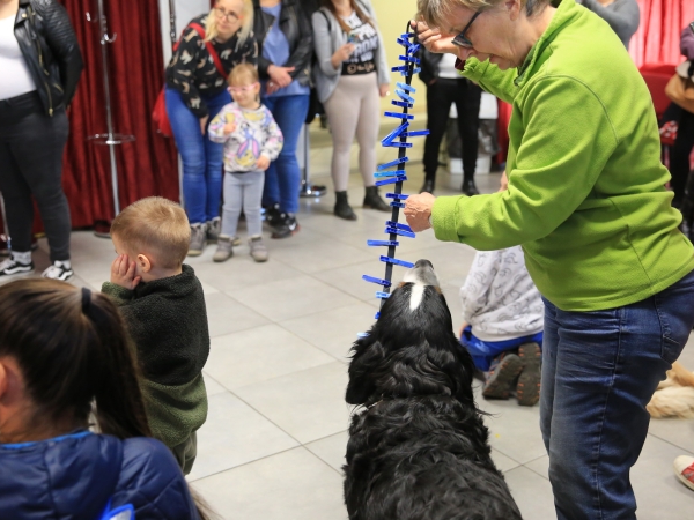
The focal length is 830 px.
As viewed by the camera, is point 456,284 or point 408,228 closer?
point 408,228

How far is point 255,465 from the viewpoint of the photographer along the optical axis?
9.00 feet

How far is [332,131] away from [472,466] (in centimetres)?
414

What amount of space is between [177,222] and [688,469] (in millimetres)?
1815

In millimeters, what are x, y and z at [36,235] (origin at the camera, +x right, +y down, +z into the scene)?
(-1953, -156, 5175)

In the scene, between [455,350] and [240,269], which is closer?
[455,350]

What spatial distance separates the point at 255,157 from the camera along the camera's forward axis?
464 cm

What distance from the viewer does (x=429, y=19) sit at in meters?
1.71

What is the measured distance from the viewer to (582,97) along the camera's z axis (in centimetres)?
154

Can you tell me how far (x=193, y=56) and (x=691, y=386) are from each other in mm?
3054

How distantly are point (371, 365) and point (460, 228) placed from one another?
426mm

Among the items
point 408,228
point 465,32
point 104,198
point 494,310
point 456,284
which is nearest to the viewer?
point 465,32

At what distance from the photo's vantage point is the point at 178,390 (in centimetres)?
196

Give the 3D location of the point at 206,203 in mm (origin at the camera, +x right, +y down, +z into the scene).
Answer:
(-877, -350, 5146)

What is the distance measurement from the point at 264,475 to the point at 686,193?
9.05 ft

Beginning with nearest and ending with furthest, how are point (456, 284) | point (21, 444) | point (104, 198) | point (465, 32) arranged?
1. point (21, 444)
2. point (465, 32)
3. point (456, 284)
4. point (104, 198)

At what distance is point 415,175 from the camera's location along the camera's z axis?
23.1 ft

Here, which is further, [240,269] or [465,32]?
[240,269]

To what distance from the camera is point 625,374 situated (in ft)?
5.67

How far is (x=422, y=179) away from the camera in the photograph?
6.82 meters

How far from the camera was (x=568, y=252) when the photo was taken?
1.71 m

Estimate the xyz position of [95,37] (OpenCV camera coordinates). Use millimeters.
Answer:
(-1529, -1353, 5005)

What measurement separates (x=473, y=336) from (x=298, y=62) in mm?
2460
